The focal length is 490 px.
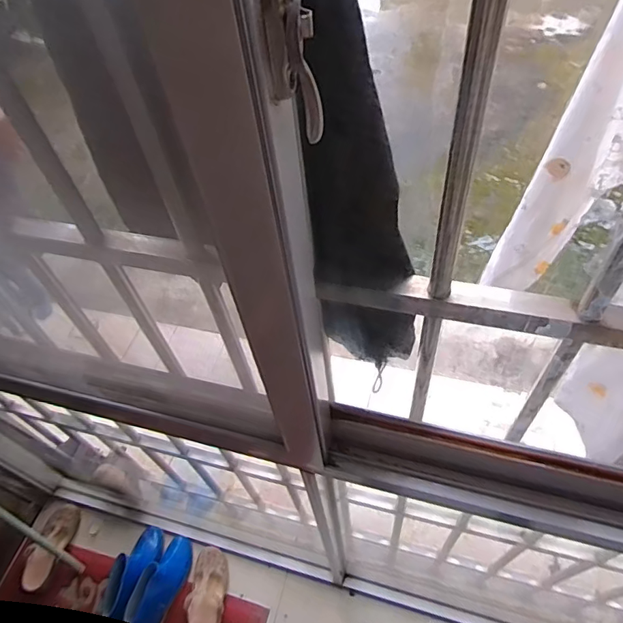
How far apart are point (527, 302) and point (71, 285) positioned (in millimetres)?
1707

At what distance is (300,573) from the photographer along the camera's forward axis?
1362 mm

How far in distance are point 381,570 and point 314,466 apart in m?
0.960

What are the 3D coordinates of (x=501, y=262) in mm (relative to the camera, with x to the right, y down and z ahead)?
(211, -54, 538)

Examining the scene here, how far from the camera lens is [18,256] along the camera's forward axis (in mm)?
740

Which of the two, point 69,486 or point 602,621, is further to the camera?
point 69,486

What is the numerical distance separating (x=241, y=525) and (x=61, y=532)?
523 millimetres

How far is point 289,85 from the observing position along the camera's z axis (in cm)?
21.7

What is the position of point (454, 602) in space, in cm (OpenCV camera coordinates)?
(37.3, 75.6, 126.2)

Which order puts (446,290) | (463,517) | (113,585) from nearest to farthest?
1. (446,290)
2. (463,517)
3. (113,585)

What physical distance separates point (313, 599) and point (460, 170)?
4.382 ft

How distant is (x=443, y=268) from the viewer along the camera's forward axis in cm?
39.1

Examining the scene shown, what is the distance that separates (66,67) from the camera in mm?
489

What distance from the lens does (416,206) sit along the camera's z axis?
2357 mm

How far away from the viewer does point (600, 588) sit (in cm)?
112.0

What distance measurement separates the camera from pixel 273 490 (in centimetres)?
151.5

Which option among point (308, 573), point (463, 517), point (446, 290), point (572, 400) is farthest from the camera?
point (308, 573)

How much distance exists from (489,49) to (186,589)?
144.1 centimetres

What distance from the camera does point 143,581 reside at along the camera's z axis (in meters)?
1.218

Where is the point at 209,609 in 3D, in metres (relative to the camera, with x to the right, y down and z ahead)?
(-0.267, 0.781, 1.273)

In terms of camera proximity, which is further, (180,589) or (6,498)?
(6,498)

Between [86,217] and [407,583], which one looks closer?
[86,217]

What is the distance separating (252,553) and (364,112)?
4.507 feet
